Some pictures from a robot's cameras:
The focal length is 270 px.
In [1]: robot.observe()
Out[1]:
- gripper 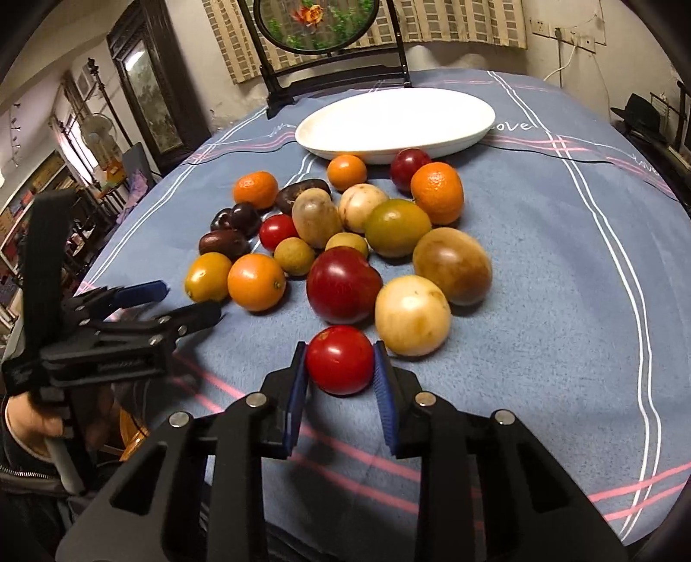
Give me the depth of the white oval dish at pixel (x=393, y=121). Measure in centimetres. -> about 32.2 cm
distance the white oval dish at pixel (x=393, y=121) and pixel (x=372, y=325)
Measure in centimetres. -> about 31.3 cm
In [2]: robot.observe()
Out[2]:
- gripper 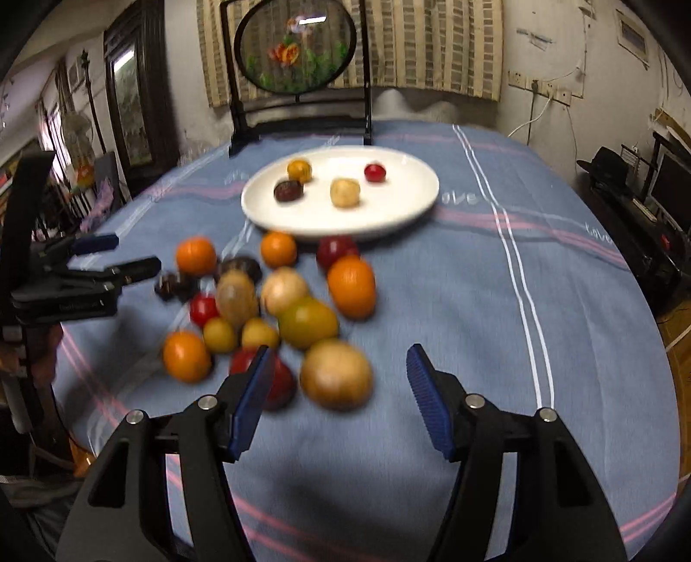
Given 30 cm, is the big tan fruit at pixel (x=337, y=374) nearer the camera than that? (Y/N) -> Y
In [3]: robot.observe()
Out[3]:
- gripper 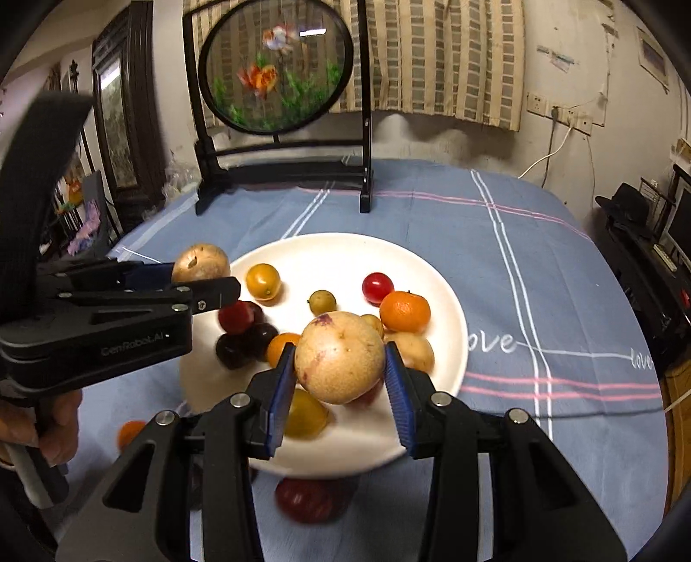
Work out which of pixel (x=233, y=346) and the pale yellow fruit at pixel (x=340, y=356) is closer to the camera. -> the pale yellow fruit at pixel (x=340, y=356)
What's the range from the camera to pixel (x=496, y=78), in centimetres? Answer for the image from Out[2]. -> about 67.1 cm
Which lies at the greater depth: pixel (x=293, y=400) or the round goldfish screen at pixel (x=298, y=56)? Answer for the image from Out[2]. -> the round goldfish screen at pixel (x=298, y=56)
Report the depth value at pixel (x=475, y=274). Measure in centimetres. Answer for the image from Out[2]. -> about 22.8 cm
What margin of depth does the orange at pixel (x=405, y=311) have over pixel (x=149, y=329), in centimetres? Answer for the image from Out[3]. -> about 13.6 cm
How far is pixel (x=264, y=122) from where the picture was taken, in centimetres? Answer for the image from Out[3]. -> about 41.7 cm
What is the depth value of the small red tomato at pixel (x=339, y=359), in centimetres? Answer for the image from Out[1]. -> about 10.7 cm
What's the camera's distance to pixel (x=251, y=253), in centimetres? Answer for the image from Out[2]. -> about 27.4 cm
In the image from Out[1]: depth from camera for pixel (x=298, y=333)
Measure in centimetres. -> about 15.3 cm
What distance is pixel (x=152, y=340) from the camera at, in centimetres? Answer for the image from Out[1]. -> about 10.3 cm
